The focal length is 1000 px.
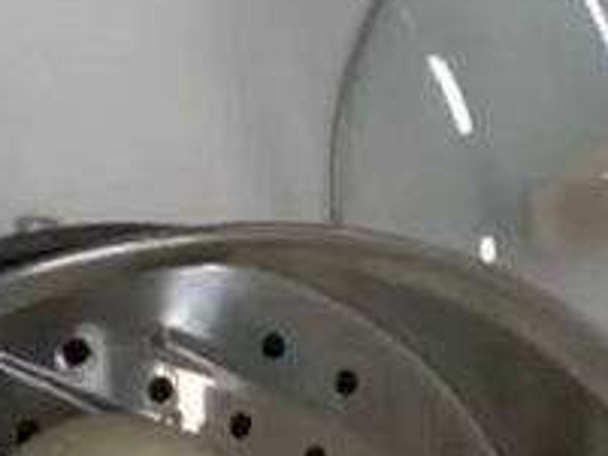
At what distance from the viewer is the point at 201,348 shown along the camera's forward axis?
9.87 inches

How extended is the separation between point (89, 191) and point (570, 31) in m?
0.25

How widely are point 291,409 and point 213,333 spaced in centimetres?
3.1

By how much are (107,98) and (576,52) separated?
23.7 cm

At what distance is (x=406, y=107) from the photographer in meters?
0.47

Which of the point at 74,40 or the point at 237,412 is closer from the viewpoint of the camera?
the point at 237,412

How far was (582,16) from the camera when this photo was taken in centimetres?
52.3

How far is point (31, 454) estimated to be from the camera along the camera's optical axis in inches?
8.53

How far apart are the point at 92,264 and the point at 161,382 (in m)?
0.08

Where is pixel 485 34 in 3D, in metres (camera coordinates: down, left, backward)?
(-0.086, -0.078, -0.494)

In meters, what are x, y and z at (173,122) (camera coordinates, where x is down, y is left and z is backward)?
(-0.043, 0.054, -0.414)

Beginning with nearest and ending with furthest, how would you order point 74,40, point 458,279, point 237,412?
1. point 458,279
2. point 237,412
3. point 74,40

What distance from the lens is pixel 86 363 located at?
235 millimetres

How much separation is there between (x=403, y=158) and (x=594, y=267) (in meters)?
0.12

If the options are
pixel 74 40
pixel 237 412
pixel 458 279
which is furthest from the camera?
pixel 74 40

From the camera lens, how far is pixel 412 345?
282mm

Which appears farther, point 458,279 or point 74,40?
point 74,40

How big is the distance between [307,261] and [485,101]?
12.33 inches

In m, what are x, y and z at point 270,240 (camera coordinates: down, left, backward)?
(0.002, 0.007, -0.181)

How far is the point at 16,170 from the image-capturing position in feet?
1.24

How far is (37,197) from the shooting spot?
38.3cm

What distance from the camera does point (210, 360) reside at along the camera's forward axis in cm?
25.2
